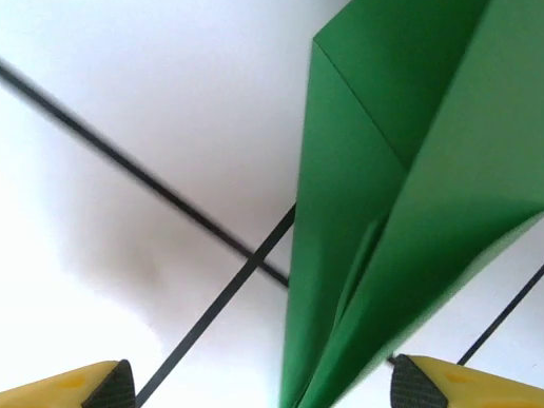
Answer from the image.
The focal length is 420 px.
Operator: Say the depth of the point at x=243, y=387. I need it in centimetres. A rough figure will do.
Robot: ~14 cm
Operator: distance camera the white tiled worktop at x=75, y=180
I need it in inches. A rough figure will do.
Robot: ~4 in
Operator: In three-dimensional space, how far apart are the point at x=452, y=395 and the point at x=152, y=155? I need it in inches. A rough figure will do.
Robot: ~4 in
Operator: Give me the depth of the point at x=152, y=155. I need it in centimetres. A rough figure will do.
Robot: ~11 cm
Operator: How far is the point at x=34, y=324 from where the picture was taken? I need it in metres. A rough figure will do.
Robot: ~0.11 m
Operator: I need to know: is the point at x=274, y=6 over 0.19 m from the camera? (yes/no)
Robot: No
